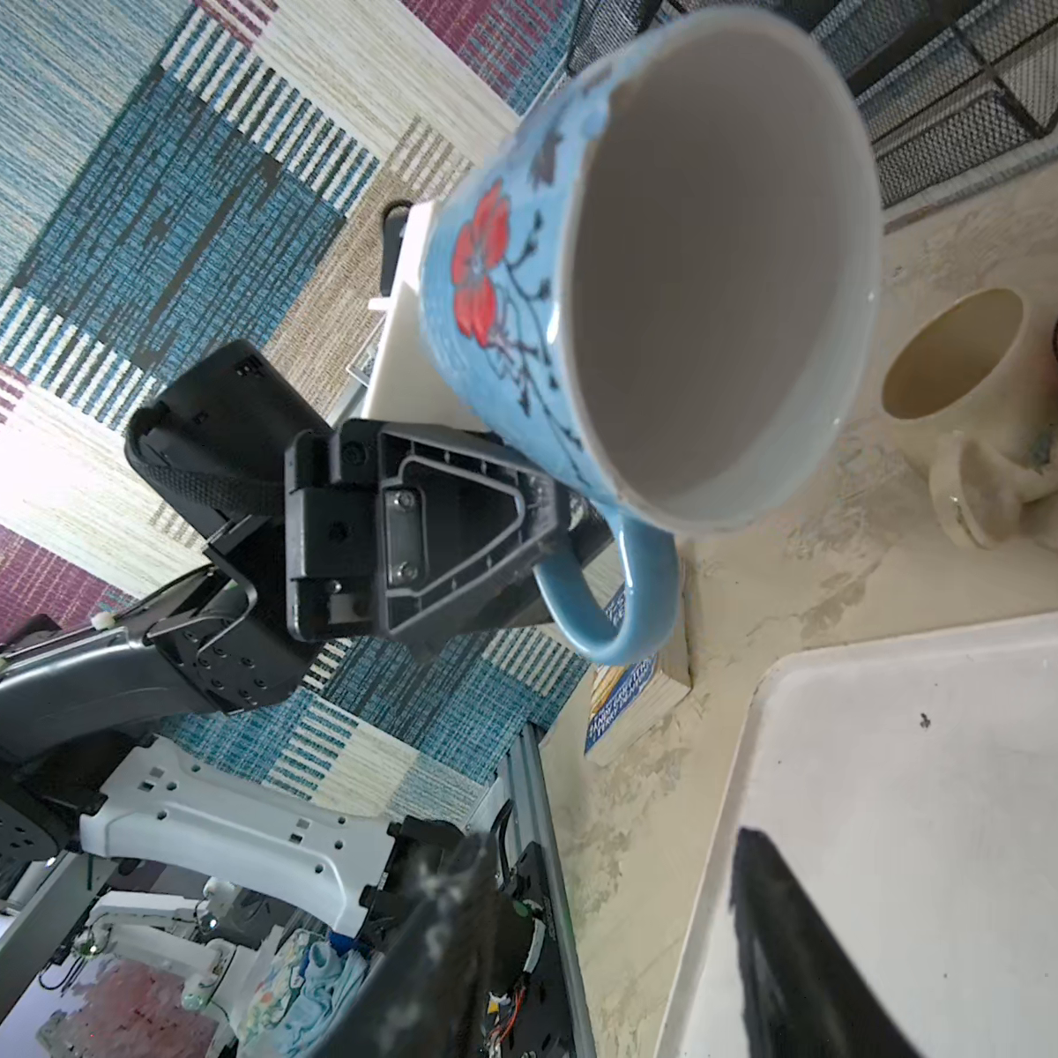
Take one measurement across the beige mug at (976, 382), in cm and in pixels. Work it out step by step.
Actual span ≈ 11.2 cm
Edge pixels: (940, 314), (1037, 498)
Apparent span = √((1037 − 940)² + (498 − 314)²) = 208 px
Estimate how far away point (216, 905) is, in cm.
111.6
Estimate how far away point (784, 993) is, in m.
0.07
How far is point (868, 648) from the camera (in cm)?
35.9
